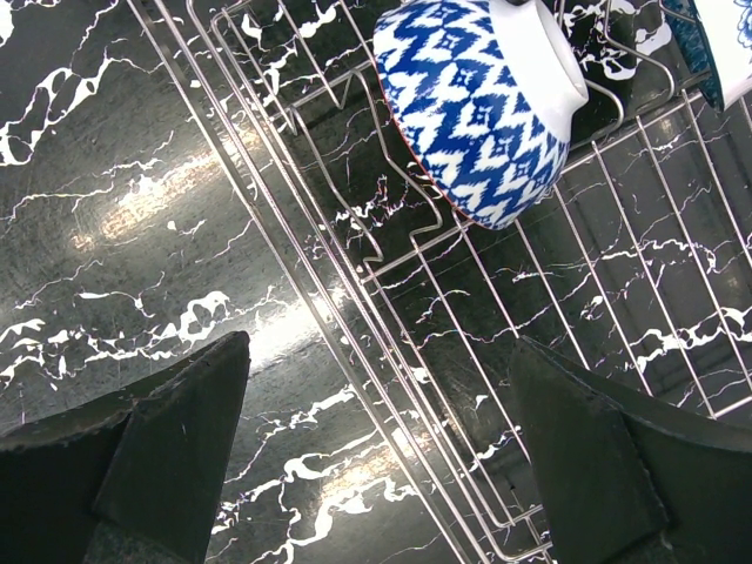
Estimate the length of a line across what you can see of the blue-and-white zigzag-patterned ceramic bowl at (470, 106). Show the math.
Actual size ≈ 8.0 cm
Edges: (404, 140), (573, 55)
Size in pixels = sqrt((573 - 404)^2 + (140 - 55)^2) = 189 px
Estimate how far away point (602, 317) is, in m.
0.312
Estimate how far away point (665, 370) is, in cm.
31.9
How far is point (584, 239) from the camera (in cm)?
30.4
